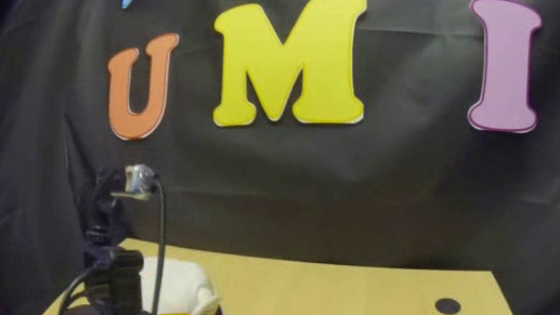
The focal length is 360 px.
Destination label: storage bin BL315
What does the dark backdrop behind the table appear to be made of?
The backdrop appears to be made of fabric.
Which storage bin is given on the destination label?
The destination label gives storage bin BL315.
is the surface at x=251, y=66 closer than 0.6 m to the camera
(yes/no)
No.
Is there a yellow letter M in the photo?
Yes, a yellow letter M is visible in the photo.
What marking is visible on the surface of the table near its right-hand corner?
There is a round black spot on the table near its right-hand corner.
Camera distance of the black cloth wall at x=379, y=180? In meters, please.
0.771 m.
